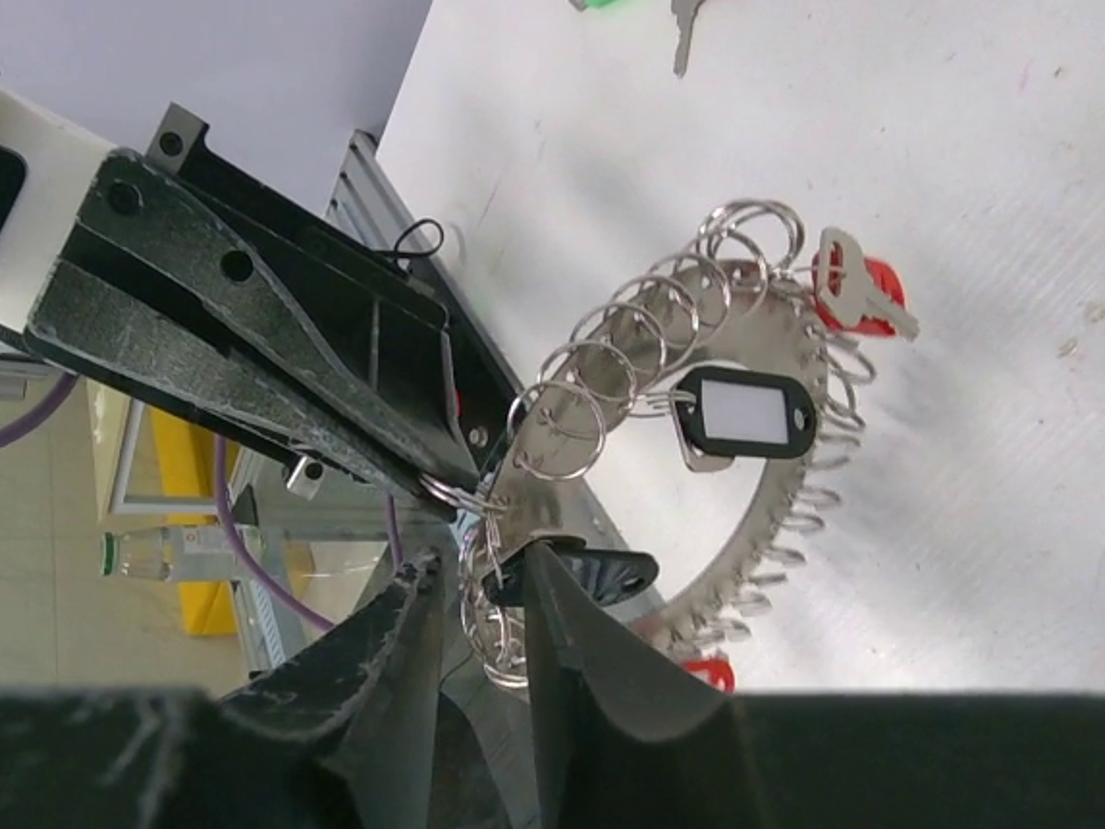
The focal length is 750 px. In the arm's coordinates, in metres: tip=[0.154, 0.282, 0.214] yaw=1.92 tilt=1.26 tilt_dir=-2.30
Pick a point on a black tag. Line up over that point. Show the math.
Black tag: at (749, 413)
Where the gripper would land: (954, 557)
Offset right in the image ≈ 0.010 m (as if seen from straight overhead; perspective puts the point's pixel left of the landing spot)
Offset up in the image ≈ 0.036 m
Image right, in the arm's axes = (cos(yaw), sin(yaw)) = (cos(1.92), sin(1.92)) = (-0.342, 0.940)
Image up, in the arm's axes = (-sin(yaw), cos(yaw)) = (-0.940, -0.342)
Move = offset right × image right + offset up × image up = 0.010 × (-0.342, 0.940) + 0.036 × (-0.940, -0.342) = (-0.037, -0.003) m
Goal = tip + move = (0.154, 0.282) + (-0.037, -0.003) = (0.117, 0.279) m
Length of the move = √((-0.037)² + (-0.003)²) = 0.037 m
Lined up to begin with (within 0.02 m)? 0.037 ≥ 0.02, so no
